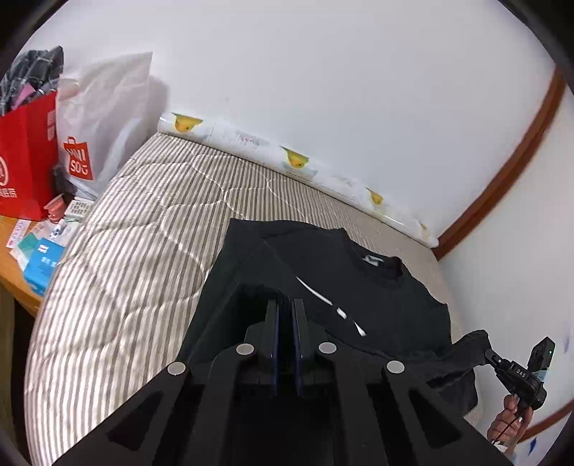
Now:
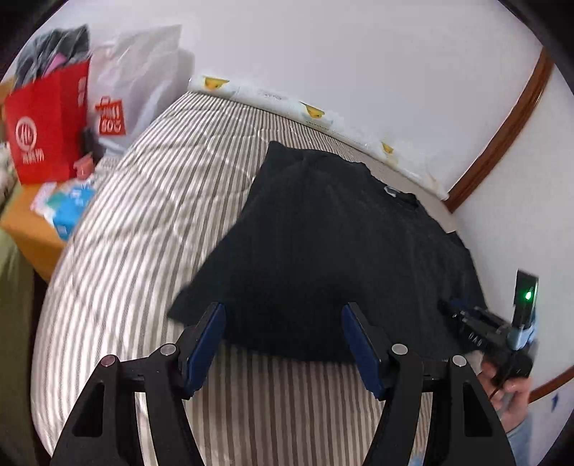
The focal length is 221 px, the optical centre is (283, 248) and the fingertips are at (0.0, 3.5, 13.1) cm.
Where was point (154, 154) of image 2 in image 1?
[103, 237]
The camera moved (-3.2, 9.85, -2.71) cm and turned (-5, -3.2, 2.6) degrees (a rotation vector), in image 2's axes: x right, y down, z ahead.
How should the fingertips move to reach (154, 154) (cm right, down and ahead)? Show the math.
Match in image 1: (103, 237)
Lens distortion: too large to triangulate
Estimated depth ~ 22.6 cm
Right of the camera ~ -16.2 cm
Down from the camera ~ -11.8 cm
Offset = (right, down, depth) - fingertips = (-16.2, -11.8, 22.6) - (0.0, 3.5, 13.1) = (-16.2, -15.3, 9.5) cm
Between the fingers? no
